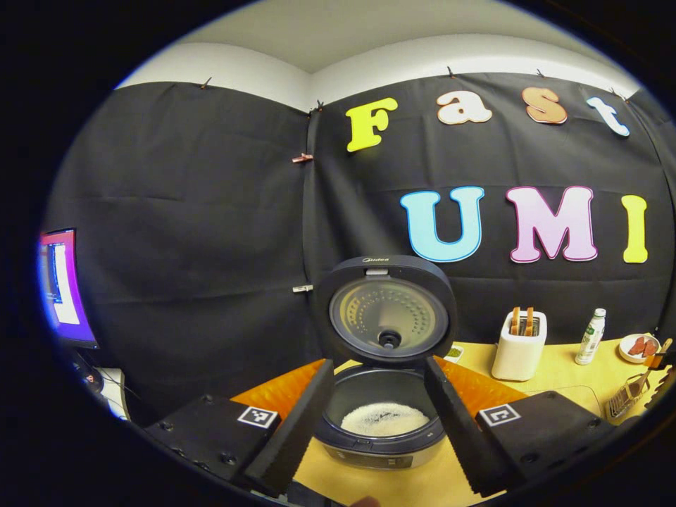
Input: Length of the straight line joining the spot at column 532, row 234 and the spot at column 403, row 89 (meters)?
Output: 0.965 m
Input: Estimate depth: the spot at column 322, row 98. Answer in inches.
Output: 42.1 in
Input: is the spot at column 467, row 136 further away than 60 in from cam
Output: no
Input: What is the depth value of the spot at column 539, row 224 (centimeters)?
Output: 53.4 cm
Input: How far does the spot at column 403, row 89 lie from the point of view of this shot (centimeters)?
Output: 79.0 cm
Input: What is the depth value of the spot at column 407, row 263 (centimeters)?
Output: 29.5 cm
